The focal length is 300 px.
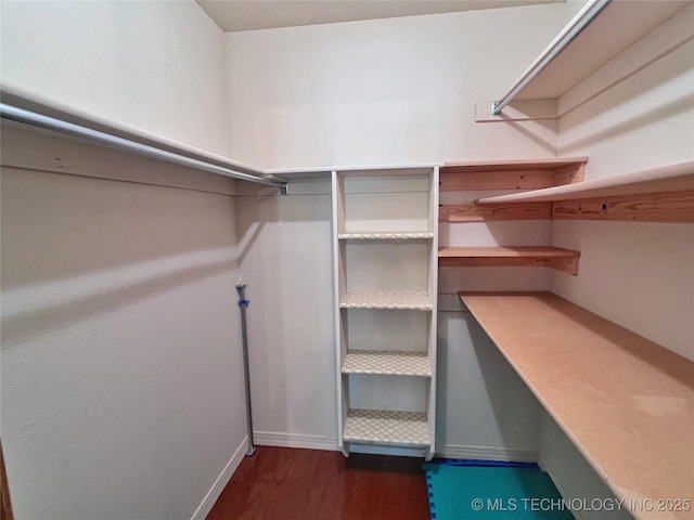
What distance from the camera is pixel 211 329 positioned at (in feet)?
5.49

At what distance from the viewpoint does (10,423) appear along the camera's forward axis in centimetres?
80

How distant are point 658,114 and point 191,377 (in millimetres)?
2180

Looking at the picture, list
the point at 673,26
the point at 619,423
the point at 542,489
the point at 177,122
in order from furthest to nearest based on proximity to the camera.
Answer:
the point at 542,489 > the point at 177,122 > the point at 673,26 > the point at 619,423

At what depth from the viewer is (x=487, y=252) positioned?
1.60m

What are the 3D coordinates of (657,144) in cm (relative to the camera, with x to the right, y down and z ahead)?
(108, -40, 106)

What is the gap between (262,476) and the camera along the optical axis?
1859mm

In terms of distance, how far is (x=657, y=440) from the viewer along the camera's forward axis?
649mm

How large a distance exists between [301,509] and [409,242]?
1594 mm

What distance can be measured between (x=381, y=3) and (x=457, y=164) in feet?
3.15

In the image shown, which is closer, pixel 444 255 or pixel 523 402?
pixel 444 255

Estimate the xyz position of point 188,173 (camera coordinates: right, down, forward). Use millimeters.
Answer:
(-761, -413, 1458)

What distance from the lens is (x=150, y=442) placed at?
1239 mm

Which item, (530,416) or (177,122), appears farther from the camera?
(530,416)

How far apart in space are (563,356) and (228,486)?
6.23 ft

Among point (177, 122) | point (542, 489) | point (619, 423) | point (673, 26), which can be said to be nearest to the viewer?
point (619, 423)

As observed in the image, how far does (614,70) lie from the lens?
1.24 metres

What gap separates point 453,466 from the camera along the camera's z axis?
187 centimetres

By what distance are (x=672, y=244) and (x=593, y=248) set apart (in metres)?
0.40

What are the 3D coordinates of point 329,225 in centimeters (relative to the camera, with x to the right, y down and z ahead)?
(-11, -21, 190)

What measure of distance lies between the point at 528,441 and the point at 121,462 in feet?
7.12

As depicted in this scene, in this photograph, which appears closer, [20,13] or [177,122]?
[20,13]

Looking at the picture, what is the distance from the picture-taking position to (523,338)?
1.17m
